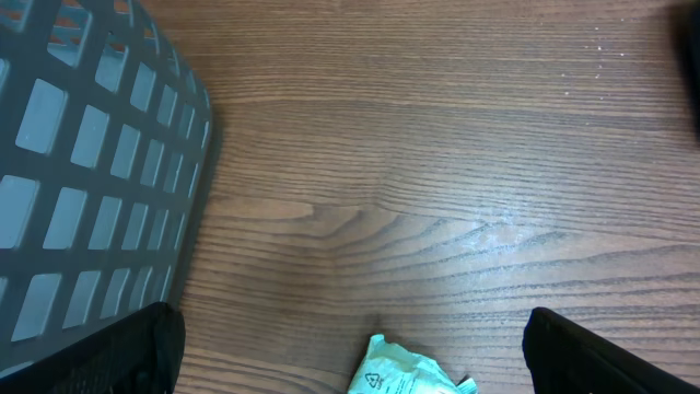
Prompt: State the distance between the gripper fingertips and the green packet. A rough figure will do.
Response: 16 centimeters

